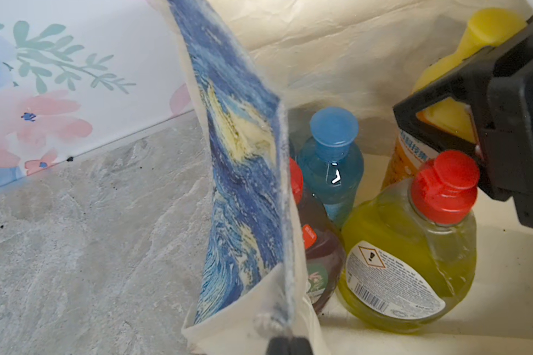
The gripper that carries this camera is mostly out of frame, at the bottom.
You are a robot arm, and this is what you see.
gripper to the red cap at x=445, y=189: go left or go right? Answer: Right, I think.
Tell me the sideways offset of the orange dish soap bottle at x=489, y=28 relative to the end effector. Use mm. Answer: 97 millimetres right, more or less.
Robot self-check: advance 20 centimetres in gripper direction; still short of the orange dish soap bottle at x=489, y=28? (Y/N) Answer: N
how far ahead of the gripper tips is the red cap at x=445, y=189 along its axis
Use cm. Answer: It's 8.5 centimetres.
